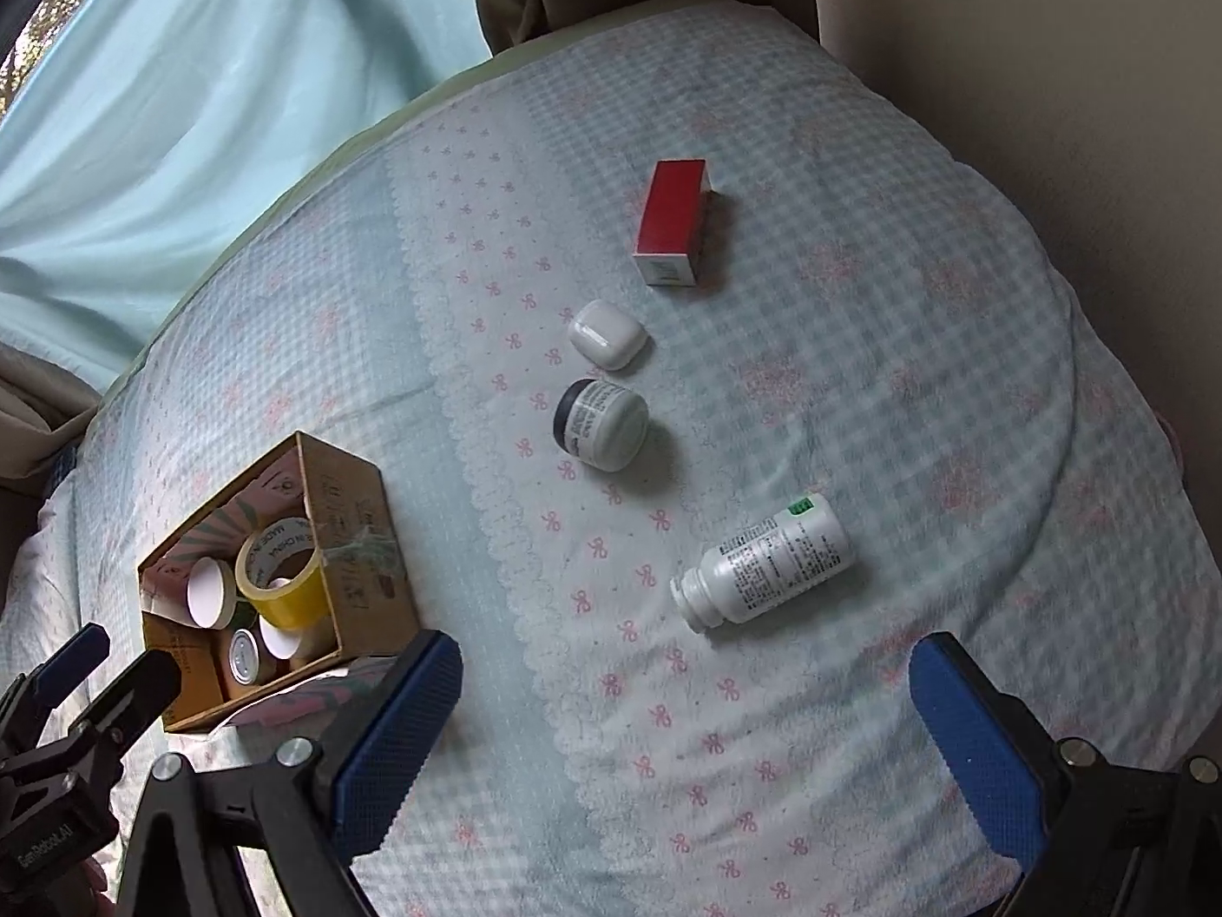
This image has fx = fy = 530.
How wide is the white plastic bottle seen at (798,549) where the fingers would close on it, in centimeters? Tell me briefly. The real-world width of the white plastic bottle seen at (798,549) is close to 4.7 cm.
how long is the white plastic bottle seen at (798,549)
(in centimeters) Tell me briefly. The actual length of the white plastic bottle seen at (798,549) is close to 10.6 cm.
